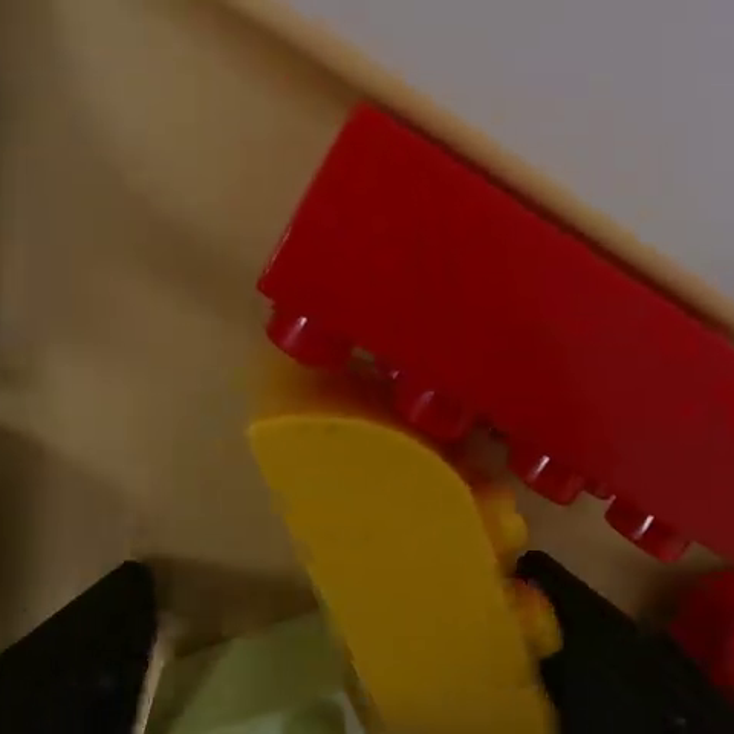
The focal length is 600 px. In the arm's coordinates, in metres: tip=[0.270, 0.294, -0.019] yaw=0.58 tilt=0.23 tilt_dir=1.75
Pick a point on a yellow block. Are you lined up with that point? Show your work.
Yellow block: at (421, 574)
Spot straight below the gripper: (335, 589)
Gap right in the picture ≈ 0.009 m
Gap up in the picture ≈ 0.016 m
Picture right, in the arm's axes = (cos(yaw), sin(yaw)) = (cos(0.58), sin(0.58)) = (0.836, 0.548)
Picture up, in the arm's axes = (-sin(yaw), cos(yaw)) = (-0.548, 0.836)
Move = gap right × picture right + gap up × picture up = 0.009 × (0.836, 0.548) + 0.016 × (-0.548, 0.836) = (-0.001, 0.018) m
Goal = tip + move = (0.270, 0.294) + (-0.001, 0.018) = (0.269, 0.312) m
Distance to move = √((-0.001)² + 0.018²) = 0.018 m
Lined up (within 0.02 m)? 0.018 < 0.02, so yes
